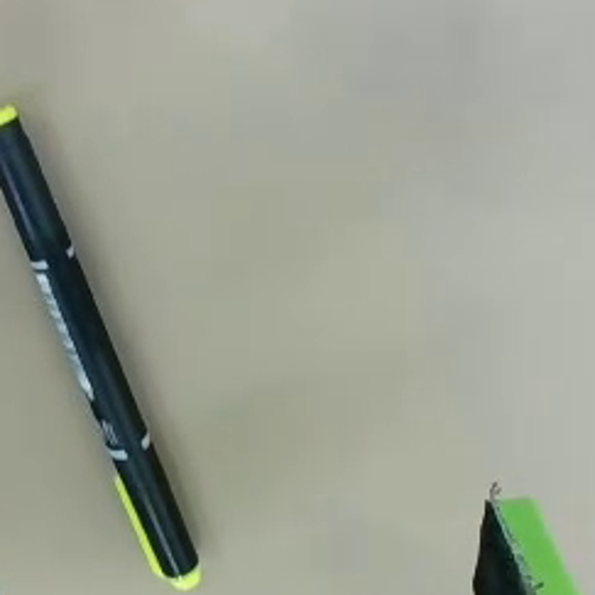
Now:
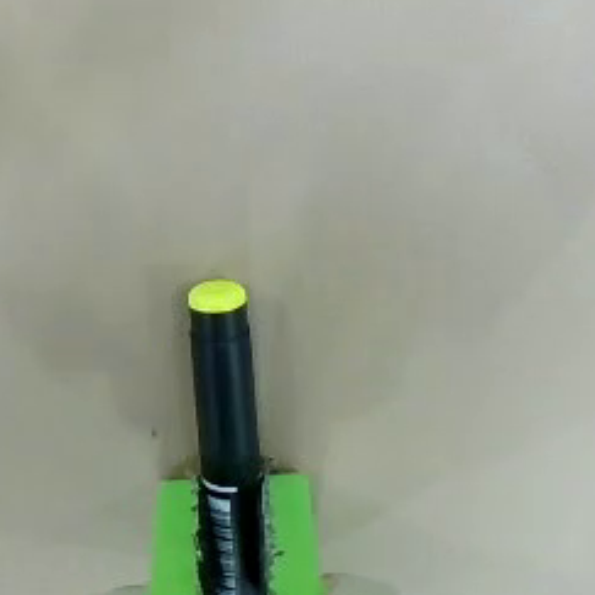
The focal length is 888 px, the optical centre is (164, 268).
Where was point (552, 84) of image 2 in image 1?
out of view
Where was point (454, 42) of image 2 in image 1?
out of view
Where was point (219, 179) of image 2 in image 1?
[62, 19]
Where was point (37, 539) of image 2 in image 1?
out of view
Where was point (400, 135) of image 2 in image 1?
out of view
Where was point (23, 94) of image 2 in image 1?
out of view
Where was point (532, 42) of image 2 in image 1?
out of view
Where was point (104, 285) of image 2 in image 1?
out of view
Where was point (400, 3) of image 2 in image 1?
out of view
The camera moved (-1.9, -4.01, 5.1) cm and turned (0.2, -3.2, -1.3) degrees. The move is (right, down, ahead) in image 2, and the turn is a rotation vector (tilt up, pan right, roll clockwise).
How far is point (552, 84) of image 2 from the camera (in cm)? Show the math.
In image 1: out of view, so can't triangulate
Depth by eye ≈ 12.9 cm
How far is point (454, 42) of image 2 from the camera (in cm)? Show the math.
In image 1: out of view, so can't triangulate
Depth by eye ≈ 12.8 cm
